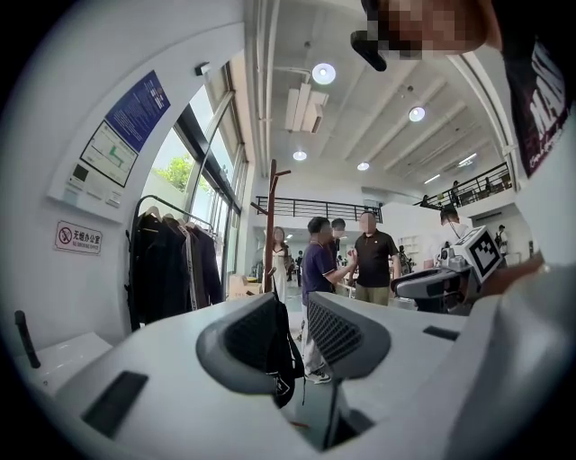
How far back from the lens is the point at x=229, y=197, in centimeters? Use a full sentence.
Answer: The distance between the lens and the point at x=229, y=197 is 299.9 cm.
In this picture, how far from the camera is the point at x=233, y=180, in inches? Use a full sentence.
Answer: The point at x=233, y=180 sits 132.8 in from the camera.
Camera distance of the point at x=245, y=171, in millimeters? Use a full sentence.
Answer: Relative to the camera, the point at x=245, y=171 sits at a depth of 4505 mm.
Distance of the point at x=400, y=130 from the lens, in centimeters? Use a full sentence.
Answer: Looking through the camera, the point at x=400, y=130 is about 341.5 cm away.
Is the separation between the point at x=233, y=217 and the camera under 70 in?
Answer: No
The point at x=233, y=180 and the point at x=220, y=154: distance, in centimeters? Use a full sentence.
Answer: A straight line from the point at x=233, y=180 to the point at x=220, y=154 would be 93.0 cm long.
